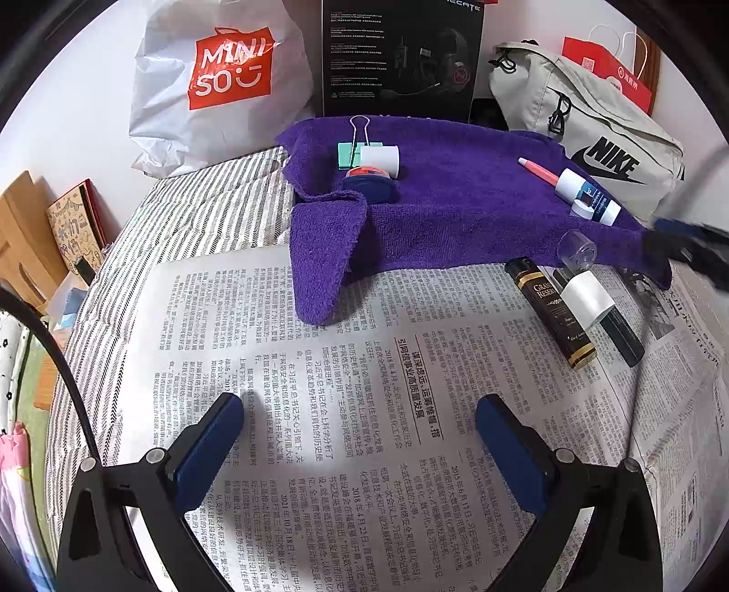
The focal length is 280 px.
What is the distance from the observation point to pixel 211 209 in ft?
0.665

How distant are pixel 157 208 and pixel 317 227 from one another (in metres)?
0.218

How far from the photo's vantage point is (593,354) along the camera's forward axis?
0.380 feet

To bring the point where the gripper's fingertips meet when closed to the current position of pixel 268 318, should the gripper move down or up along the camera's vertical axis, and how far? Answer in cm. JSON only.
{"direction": "up", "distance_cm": 3.4}

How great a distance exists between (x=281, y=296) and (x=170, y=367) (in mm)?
70

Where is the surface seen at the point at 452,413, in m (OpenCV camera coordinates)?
(0.039, 0.041, 0.109)

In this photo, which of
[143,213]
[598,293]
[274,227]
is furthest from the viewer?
[143,213]

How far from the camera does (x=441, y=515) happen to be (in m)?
0.082

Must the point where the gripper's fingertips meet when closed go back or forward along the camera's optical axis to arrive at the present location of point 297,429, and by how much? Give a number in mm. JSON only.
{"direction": "back", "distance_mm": 27}

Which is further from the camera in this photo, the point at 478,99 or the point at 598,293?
the point at 478,99

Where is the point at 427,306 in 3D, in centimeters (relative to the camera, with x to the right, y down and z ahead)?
(3.5, -0.5, 14.2)

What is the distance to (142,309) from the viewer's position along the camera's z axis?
134 millimetres

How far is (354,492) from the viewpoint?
3.51 inches

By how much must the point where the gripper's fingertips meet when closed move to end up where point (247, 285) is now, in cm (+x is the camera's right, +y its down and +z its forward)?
(-6.2, -5.2, 1.6)

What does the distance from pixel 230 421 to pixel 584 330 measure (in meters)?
0.186

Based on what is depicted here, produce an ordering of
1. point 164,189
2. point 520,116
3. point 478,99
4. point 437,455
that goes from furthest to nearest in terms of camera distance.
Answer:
point 478,99, point 520,116, point 164,189, point 437,455

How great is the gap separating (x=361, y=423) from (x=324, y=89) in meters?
0.362

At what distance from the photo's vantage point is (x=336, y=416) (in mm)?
108

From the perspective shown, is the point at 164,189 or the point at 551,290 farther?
the point at 164,189

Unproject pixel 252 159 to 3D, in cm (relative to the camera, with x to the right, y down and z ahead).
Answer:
(-12.2, -17.8, 26.5)

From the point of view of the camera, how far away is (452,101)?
285mm

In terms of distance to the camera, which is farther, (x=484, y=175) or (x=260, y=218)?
(x=484, y=175)

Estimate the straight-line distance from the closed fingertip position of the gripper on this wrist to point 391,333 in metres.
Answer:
0.031

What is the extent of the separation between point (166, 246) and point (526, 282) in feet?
0.841

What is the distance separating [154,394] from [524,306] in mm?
206

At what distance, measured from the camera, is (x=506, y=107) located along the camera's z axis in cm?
29.9

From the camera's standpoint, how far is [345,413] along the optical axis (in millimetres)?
109
